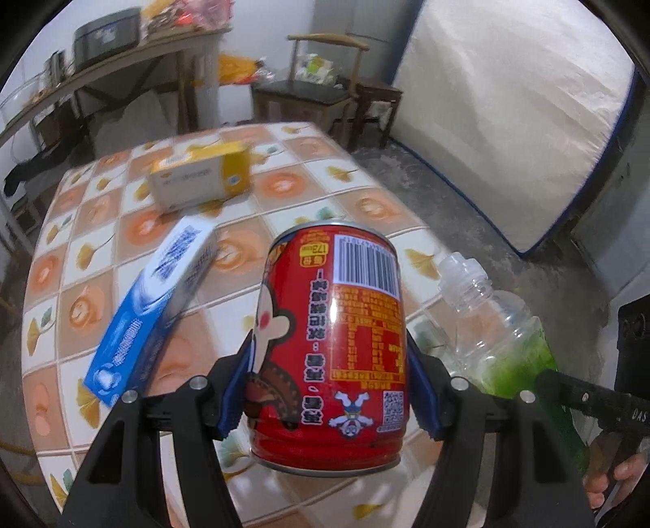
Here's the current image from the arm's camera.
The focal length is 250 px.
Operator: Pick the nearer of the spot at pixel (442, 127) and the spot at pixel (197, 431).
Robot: The spot at pixel (197, 431)
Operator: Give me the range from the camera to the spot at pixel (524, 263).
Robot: 108.5 centimetres
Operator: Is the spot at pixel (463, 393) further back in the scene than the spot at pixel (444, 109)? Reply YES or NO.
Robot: NO
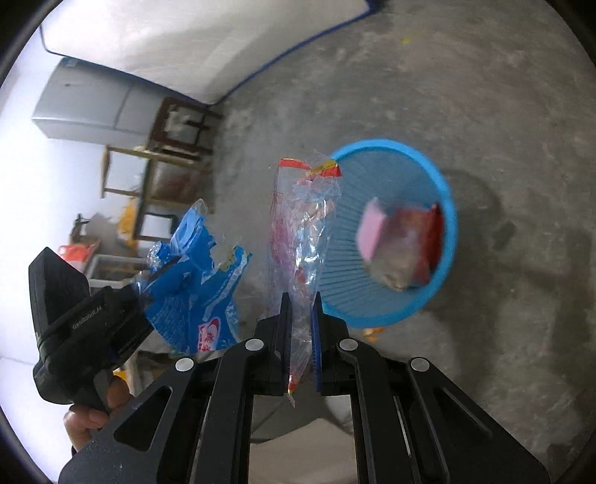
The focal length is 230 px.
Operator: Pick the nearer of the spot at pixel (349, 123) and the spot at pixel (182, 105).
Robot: The spot at pixel (349, 123)
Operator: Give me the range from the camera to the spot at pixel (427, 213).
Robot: 31.0 centimetres
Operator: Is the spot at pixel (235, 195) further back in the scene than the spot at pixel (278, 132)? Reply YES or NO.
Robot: YES
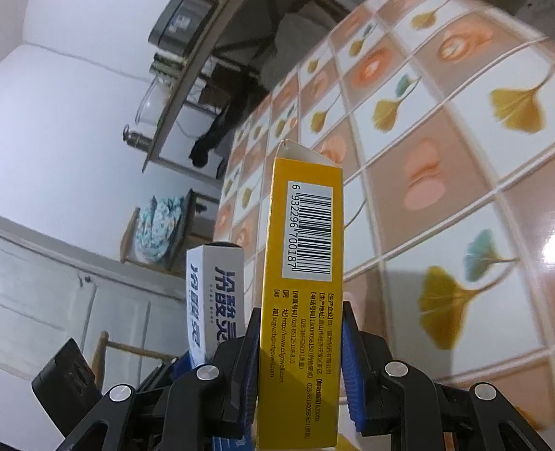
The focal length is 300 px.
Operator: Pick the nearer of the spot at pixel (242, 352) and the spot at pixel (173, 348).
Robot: The spot at pixel (242, 352)
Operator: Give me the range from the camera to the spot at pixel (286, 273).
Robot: 9.9 centimetres
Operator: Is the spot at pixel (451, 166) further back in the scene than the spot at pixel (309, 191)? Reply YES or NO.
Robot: YES
